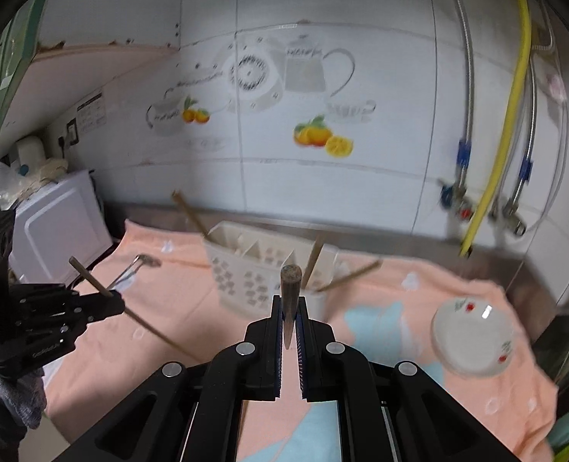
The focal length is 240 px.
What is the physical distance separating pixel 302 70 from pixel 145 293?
510mm

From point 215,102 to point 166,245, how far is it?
363 millimetres

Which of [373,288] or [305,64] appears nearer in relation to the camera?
[305,64]

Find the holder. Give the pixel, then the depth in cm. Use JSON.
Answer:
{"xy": [256, 267], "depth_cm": 30.4}

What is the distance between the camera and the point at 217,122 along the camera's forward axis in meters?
0.395

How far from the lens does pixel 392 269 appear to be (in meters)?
0.410

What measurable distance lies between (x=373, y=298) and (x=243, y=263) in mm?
260

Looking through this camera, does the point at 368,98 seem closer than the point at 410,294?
Yes

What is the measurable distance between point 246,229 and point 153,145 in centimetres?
32.0

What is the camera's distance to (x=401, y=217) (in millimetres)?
393

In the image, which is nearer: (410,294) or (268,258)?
(268,258)

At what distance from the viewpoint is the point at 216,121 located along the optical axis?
394 millimetres

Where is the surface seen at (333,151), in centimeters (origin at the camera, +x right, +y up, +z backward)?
(8.2, 13.4, -37.2)

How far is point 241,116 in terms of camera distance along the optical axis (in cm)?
37.9

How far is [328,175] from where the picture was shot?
15.59 inches

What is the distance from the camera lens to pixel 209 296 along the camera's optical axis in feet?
1.402

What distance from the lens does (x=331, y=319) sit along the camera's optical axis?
0.381 m

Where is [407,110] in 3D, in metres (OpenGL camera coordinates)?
(0.192, 0.193, -0.299)
